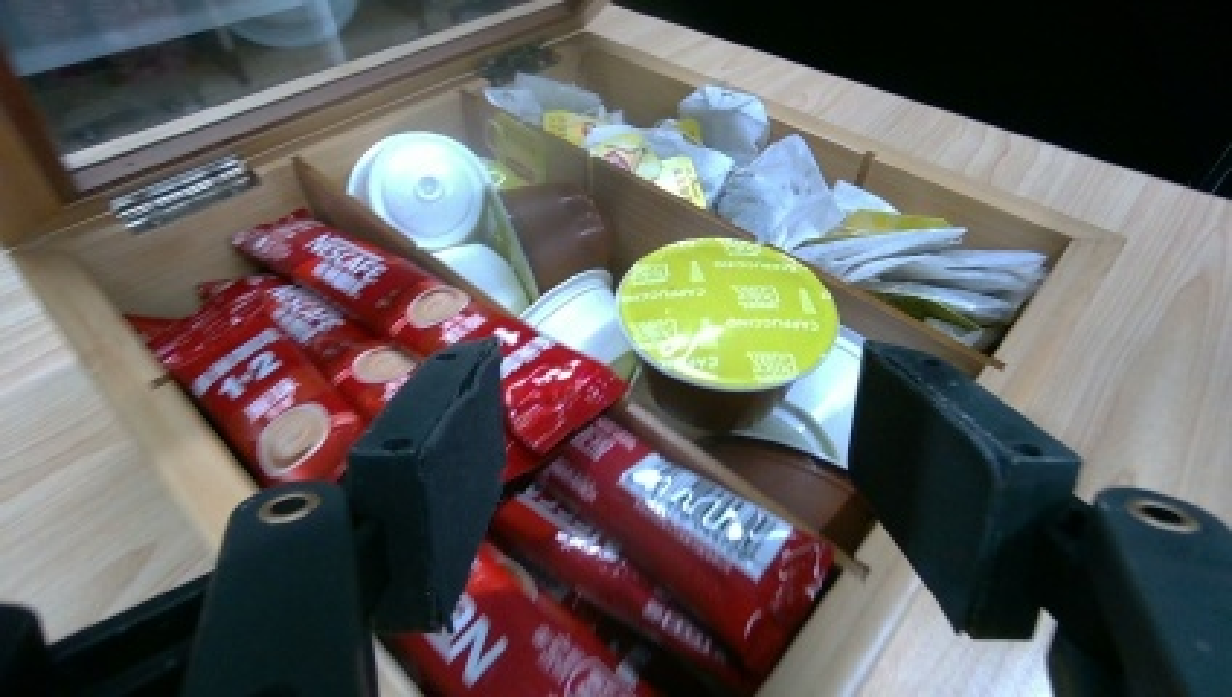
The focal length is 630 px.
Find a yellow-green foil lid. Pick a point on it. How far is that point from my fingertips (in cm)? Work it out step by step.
Where the fingertips would meet: pixel (669, 390), depth ≈ 11.4 cm
Yellow-green foil lid: pixel (730, 315), depth ≈ 14.8 cm
Ahead = object depth - fingertip depth = 14.8 - 11.4 = 3.4 cm
Right of the fingertips ≈ 1.7 cm
Down from the fingertips ≈ -1.5 cm
Straight-line distance = √(ahead² + right² + down²) = √(3.4² + 1.7² + (-1.5)²) = 4.1 cm
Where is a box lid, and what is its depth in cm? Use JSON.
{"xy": [53, 175], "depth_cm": 15.3}
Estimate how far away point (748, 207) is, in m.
0.216
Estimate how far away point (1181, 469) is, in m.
0.220
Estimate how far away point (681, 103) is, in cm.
25.2
